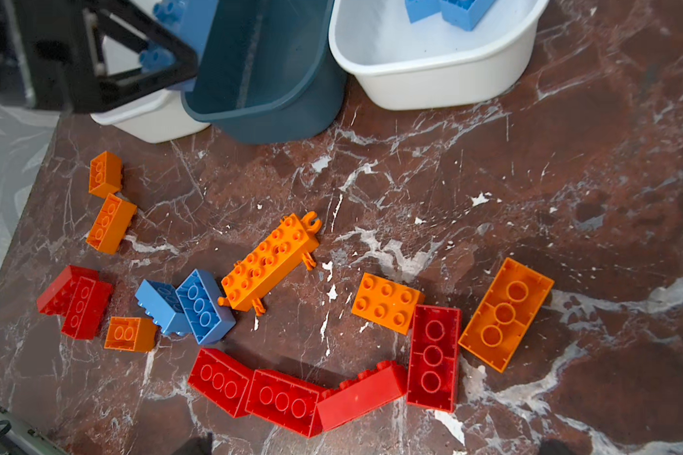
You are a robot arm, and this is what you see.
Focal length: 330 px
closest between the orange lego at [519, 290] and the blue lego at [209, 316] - The orange lego.
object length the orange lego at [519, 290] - 6.5 cm.
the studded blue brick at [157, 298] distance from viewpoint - 32.7 cm.
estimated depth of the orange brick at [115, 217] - 40.1 cm.
